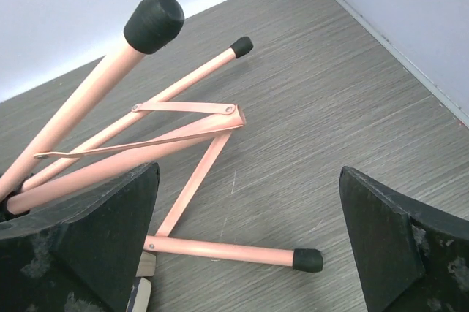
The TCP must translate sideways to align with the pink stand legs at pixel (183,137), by 0.053 metres to the left.
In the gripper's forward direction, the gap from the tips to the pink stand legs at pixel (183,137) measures 0.078 metres.
